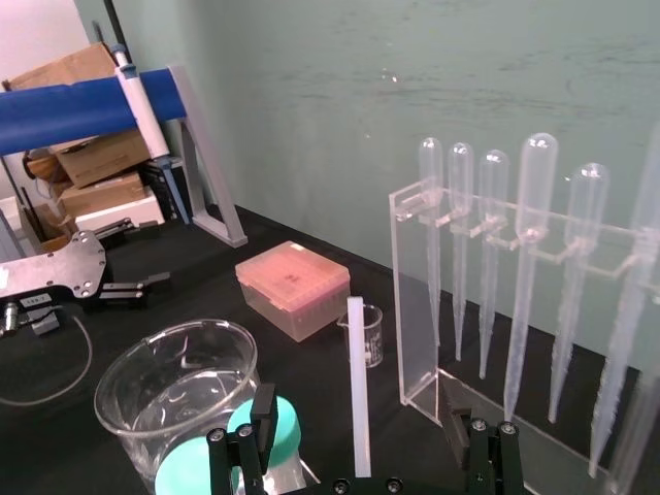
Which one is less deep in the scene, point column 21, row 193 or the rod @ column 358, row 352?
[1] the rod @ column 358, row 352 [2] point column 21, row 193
[1]
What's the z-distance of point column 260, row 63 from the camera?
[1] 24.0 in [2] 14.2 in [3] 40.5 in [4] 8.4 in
[3]
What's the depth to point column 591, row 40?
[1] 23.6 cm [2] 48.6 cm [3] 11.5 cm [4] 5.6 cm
[2]
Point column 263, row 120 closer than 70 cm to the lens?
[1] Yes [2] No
[2]
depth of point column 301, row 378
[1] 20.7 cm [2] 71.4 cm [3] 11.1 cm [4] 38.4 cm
[4]
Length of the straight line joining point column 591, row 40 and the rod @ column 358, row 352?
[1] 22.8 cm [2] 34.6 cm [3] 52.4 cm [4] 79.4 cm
[3]
